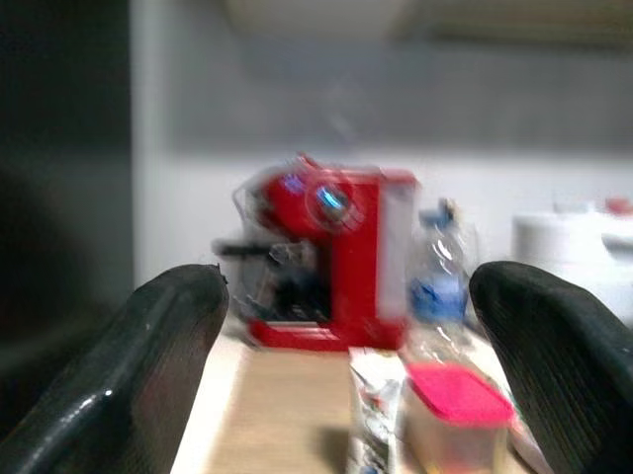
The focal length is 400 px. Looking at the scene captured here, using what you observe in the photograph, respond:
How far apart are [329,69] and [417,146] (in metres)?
0.24

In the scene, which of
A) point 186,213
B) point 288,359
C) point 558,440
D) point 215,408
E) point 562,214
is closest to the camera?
point 558,440

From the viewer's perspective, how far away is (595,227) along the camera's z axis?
58.9cm

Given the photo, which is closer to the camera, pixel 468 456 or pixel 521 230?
pixel 468 456

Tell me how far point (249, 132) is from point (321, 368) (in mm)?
499

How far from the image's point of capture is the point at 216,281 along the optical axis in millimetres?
92

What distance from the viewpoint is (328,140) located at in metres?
0.83

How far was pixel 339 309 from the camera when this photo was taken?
593 mm

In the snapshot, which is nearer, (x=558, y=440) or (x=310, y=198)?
(x=558, y=440)

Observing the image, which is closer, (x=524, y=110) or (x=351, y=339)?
(x=351, y=339)

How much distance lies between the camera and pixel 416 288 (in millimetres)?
434

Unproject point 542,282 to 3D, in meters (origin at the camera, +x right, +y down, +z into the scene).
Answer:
(0.043, 0.009, 0.079)

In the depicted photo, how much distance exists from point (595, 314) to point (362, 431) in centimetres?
24.0

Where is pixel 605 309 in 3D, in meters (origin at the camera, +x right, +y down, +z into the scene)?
(0.048, 0.012, 0.068)

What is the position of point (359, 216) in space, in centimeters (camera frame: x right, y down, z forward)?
(5.4, -2.8, 57.9)

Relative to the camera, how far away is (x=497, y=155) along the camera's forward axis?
838 millimetres

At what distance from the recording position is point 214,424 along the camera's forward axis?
0.39 m

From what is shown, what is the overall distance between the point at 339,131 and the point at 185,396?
792mm

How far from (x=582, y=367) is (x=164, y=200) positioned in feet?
2.66

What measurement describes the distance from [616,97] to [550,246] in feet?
1.54

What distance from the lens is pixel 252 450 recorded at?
1.125 feet

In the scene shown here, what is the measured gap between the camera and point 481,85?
829 millimetres

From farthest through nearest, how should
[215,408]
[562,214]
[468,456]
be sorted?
[562,214], [215,408], [468,456]
